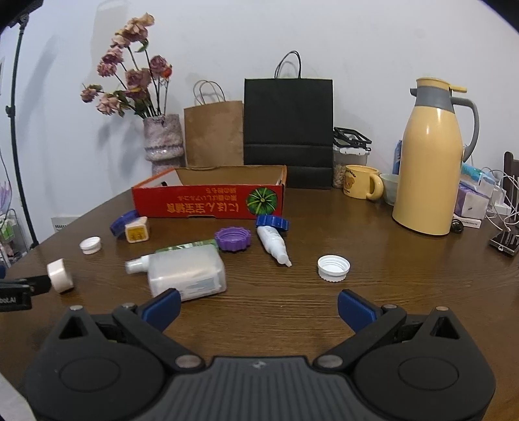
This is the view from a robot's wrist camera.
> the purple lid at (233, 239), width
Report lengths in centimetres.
About 5.3 centimetres, judging by the image.
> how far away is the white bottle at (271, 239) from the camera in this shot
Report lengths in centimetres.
Roughly 33.8 centimetres from the viewpoint.
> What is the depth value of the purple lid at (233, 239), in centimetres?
35.1 centimetres, roughly.
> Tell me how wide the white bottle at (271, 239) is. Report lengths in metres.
About 0.028 metres across.
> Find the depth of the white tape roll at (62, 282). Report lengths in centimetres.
23.7 centimetres, roughly.
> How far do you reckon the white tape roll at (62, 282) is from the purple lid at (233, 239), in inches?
Best guess: 10.3 inches.
